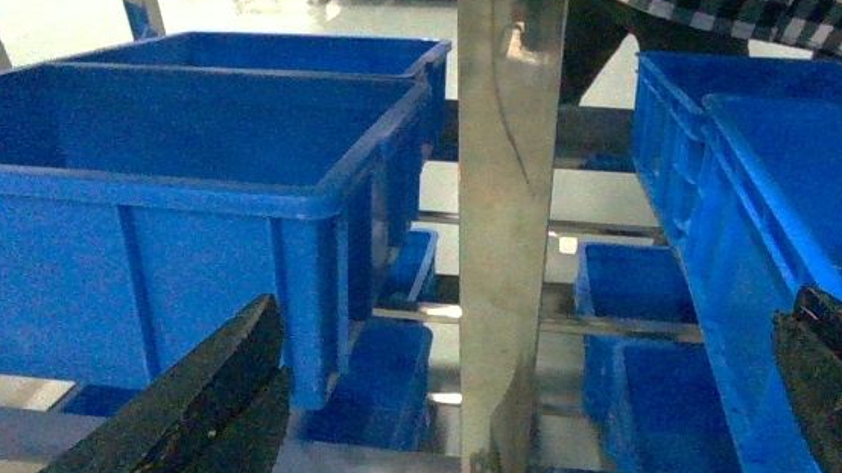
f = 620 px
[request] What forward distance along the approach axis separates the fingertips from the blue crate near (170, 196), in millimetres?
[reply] Approx. 231 mm.
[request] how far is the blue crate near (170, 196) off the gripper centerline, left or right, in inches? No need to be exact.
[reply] Approximately 8 in left.
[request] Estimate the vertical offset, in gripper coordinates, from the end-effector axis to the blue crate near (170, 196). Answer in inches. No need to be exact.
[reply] It's 5 in down in the gripper's frame.
